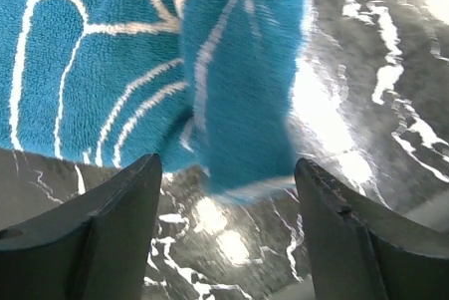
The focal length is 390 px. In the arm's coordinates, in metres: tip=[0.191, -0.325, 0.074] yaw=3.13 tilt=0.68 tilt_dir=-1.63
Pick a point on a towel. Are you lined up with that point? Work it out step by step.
Towel: pixel (94, 29)
Spot straight below the gripper: (228, 169)
Offset right in the picture ≈ -0.060 m
Offset up in the picture ≈ 0.053 m
Picture right, in the arm's axes = (cos(yaw), sin(yaw)) = (cos(3.13), sin(3.13)) = (-1.000, 0.012)
Picture up, in the arm's axes = (-sin(yaw), cos(yaw)) = (-0.012, -1.000)
Move = offset right × picture right + offset up × picture up = -0.060 × (-1.000, 0.012) + 0.053 × (-0.012, -1.000) = (0.059, -0.054) m
New position = tip + move = (0.191, -0.325) + (0.059, -0.054) = (0.250, -0.379) m
Length of the move = √(0.059² + (-0.054)²) = 0.080 m
Lined up (within 0.02 m)? 0.080 ≥ 0.02, so no
